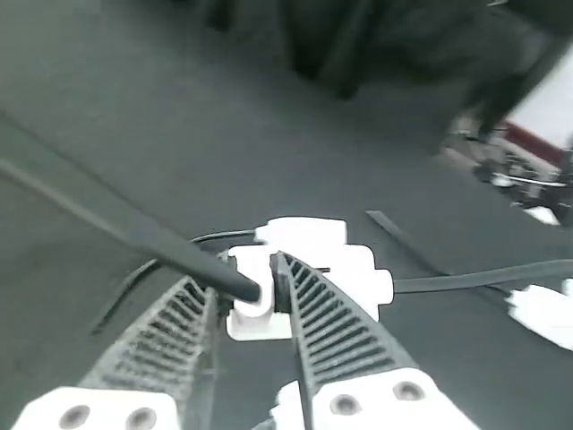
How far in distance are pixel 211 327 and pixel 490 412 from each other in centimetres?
25.3

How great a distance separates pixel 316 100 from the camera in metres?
0.418

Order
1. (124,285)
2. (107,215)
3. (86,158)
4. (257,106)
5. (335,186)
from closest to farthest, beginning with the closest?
(107,215) < (124,285) < (86,158) < (335,186) < (257,106)

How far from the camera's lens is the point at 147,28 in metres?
0.431

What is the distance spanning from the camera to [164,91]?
380 mm

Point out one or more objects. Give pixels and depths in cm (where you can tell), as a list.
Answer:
- white outlet socket (313,255)
- white two-prong plug (252,319): 11.6 cm

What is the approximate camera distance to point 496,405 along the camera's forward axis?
27.3 centimetres

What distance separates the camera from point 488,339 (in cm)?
30.0

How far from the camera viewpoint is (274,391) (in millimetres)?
249

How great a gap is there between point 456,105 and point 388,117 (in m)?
0.067

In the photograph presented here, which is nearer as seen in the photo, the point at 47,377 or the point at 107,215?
the point at 107,215

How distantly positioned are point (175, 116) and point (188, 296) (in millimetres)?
288

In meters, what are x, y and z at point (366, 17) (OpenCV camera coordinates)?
(0.079, -0.177, 0.377)

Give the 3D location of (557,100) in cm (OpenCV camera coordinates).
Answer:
(97.5, -38.4, 143.8)

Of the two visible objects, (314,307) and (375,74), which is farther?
(375,74)

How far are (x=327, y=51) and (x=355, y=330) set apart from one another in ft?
1.225

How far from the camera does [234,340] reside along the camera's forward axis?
26.0 cm

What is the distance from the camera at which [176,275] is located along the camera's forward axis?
10.95 inches
